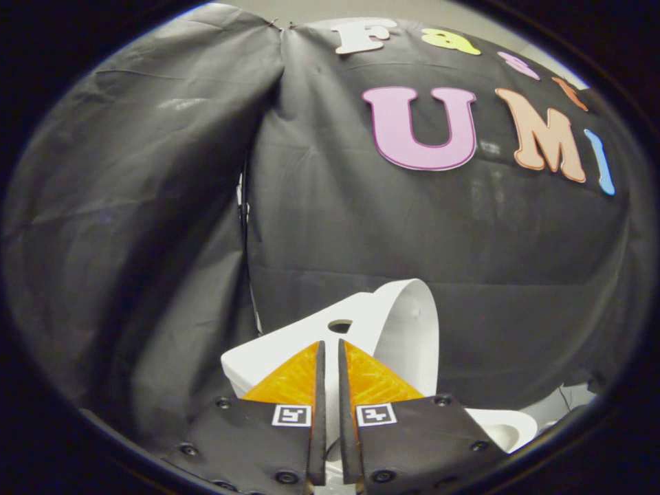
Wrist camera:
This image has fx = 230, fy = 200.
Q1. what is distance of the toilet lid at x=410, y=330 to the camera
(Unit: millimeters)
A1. 371

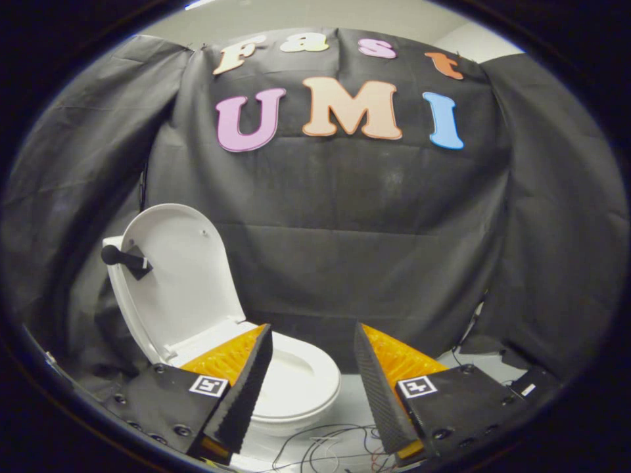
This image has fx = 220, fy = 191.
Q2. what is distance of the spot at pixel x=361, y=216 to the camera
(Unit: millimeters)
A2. 714

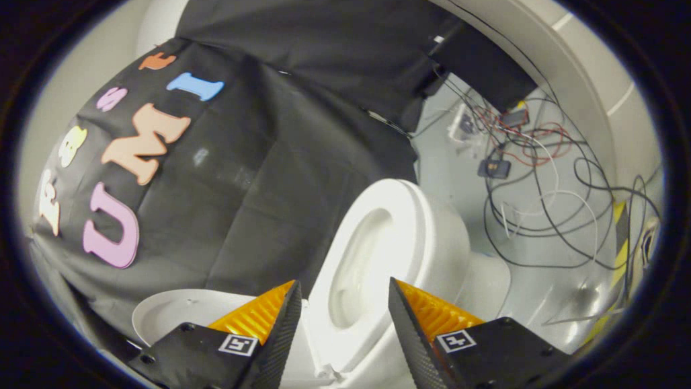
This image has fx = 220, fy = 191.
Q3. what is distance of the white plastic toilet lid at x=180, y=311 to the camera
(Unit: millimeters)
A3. 319

